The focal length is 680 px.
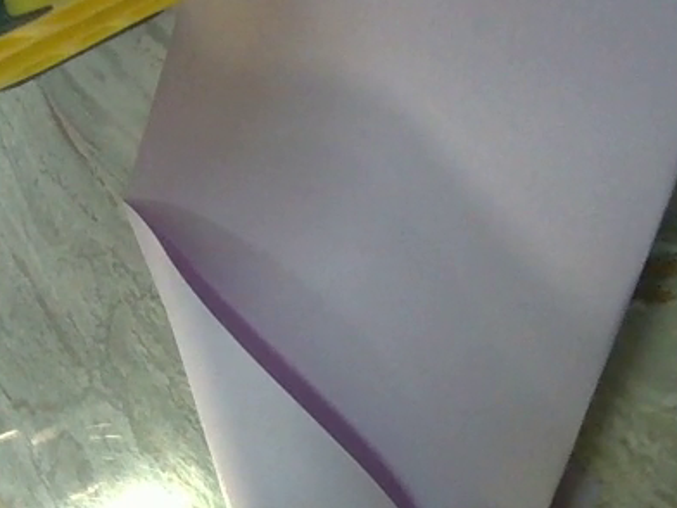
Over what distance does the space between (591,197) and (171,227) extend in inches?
3.34

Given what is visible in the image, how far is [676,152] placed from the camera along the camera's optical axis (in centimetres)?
7.1

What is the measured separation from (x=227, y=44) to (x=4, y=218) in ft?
0.410

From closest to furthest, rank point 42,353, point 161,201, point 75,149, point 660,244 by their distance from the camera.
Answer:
point 660,244 < point 161,201 < point 75,149 < point 42,353

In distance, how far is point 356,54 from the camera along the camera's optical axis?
97 mm

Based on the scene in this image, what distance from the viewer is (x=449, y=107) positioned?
0.088 metres

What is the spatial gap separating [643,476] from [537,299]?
0.082ft

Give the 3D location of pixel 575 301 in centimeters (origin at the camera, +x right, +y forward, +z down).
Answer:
(2.8, 8.0, 0.6)

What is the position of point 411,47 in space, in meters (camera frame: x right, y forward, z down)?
(0.010, 0.091, -0.027)

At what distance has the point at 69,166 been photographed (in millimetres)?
171

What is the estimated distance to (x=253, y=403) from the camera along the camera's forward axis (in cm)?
12.2

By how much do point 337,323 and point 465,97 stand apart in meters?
0.040

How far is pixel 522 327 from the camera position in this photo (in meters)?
0.085

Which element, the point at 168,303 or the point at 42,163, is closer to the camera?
the point at 168,303

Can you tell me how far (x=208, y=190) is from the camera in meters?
0.126

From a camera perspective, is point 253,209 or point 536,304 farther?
point 253,209

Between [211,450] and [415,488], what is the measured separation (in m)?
0.055

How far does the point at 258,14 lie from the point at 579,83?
57 mm

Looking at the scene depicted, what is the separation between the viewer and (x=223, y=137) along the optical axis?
121mm

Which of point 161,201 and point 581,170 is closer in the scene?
point 581,170

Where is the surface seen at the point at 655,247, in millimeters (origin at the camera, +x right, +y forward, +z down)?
(35, 75, -1)

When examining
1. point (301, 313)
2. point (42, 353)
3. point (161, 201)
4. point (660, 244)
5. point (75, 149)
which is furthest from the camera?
point (42, 353)

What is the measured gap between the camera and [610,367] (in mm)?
81
